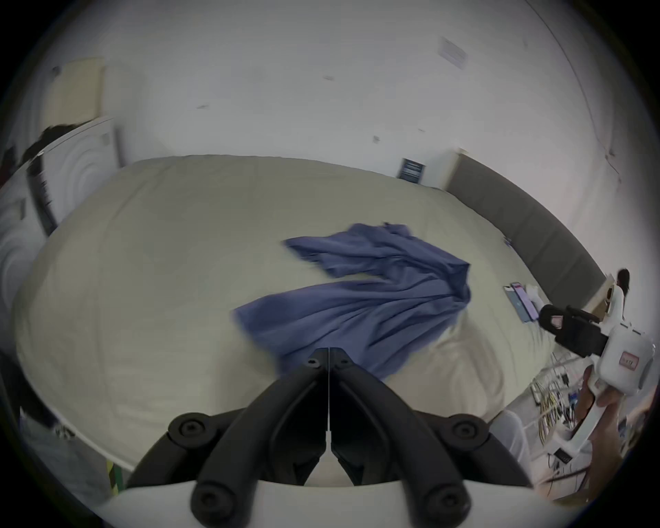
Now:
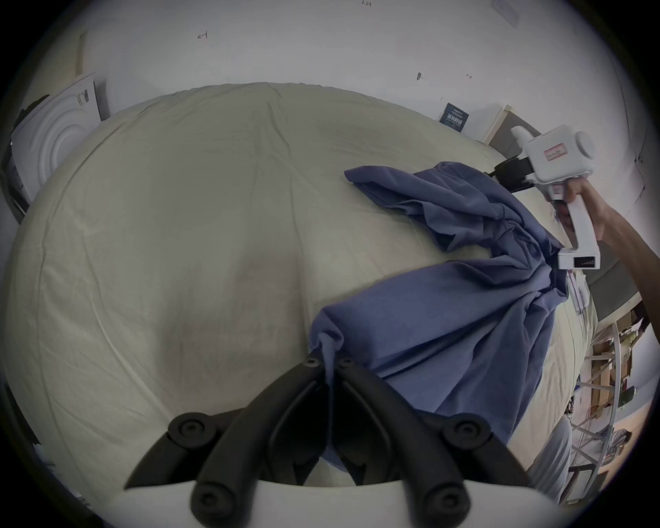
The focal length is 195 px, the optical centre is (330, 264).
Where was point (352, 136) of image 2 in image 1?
[306, 212]
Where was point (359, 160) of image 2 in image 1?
[305, 228]
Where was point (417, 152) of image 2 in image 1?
[349, 216]
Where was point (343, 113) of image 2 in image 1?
[306, 191]
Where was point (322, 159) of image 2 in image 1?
[285, 229]
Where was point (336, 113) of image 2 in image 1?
[301, 193]
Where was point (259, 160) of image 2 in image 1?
[254, 230]
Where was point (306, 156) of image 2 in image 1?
[277, 228]
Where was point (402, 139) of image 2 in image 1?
[342, 207]
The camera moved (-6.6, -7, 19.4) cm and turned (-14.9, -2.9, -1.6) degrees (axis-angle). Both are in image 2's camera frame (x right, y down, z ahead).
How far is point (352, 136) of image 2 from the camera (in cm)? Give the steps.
Same point in image 1: (306, 212)
Lens distortion: too large to triangulate
Depth by eye ≈ 25.0 cm
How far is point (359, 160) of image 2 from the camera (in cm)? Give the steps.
Same point in image 1: (305, 228)
Lens distortion: too large to triangulate
Depth by eye ≈ 21.1 cm
